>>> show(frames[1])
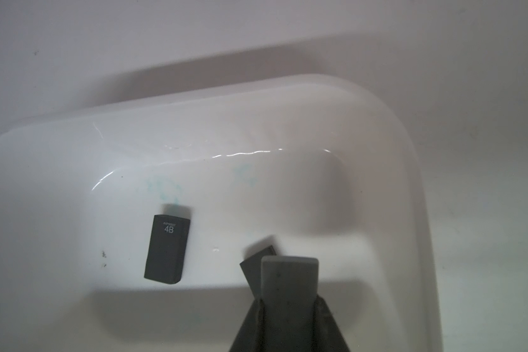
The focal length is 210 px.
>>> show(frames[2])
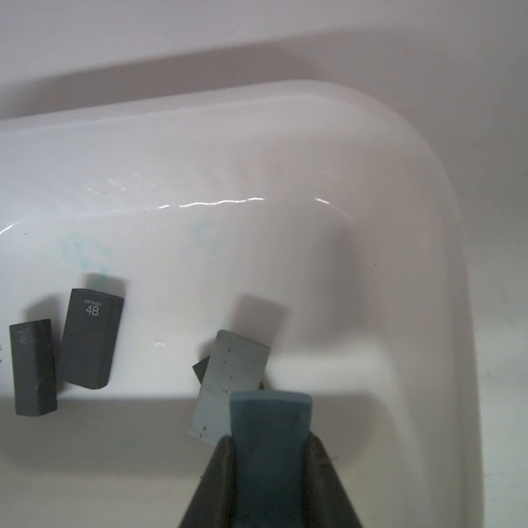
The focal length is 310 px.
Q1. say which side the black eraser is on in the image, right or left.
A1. left

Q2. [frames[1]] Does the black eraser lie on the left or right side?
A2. left

